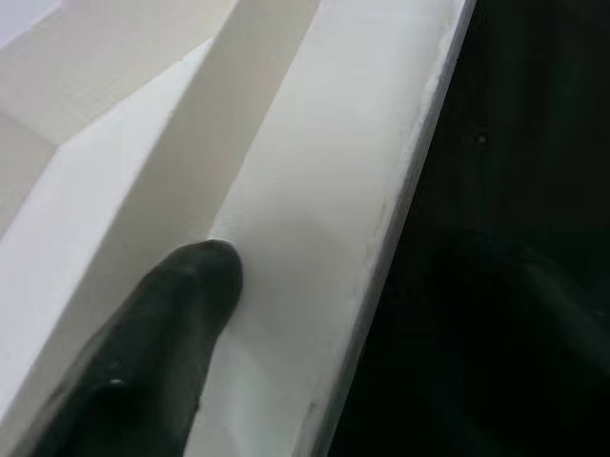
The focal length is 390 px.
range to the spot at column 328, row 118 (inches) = 5.0
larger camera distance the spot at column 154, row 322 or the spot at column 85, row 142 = spot at column 85, row 142
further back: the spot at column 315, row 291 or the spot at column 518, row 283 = spot at column 315, row 291
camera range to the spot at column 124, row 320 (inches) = 2.4
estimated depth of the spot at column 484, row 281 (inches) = 3.1
